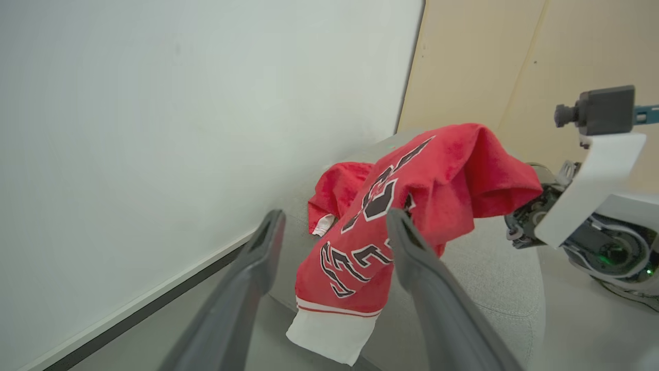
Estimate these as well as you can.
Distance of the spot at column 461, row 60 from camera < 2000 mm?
yes

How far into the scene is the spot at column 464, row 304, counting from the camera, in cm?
Somewhere near 6.4 cm.

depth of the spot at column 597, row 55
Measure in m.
Approximately 0.990 m.

